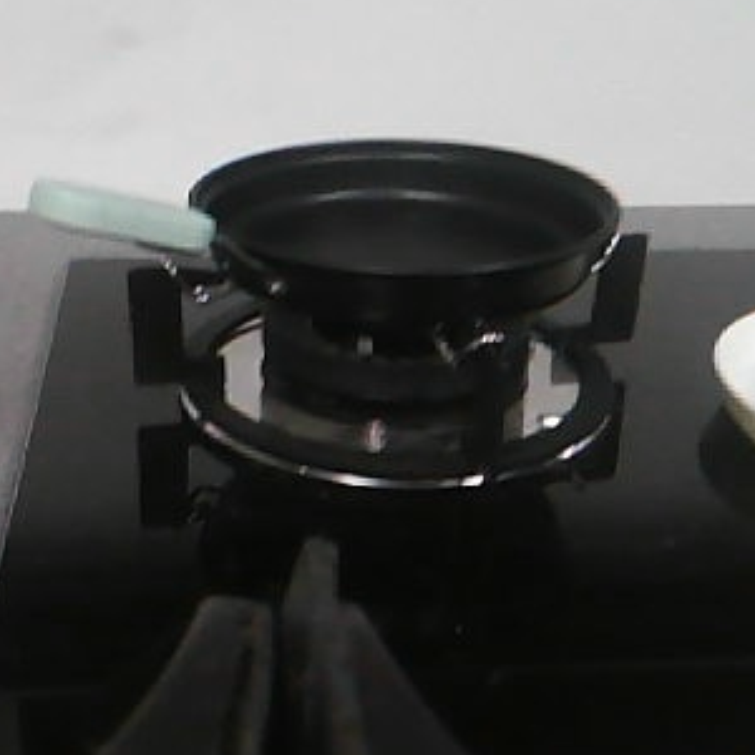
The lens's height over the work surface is 228 millimetres.
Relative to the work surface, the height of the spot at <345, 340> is 39 millimetres.
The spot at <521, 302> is 75 millimetres above the work surface.
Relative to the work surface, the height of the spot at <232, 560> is 0 millimetres.
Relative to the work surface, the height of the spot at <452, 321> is 69 millimetres.
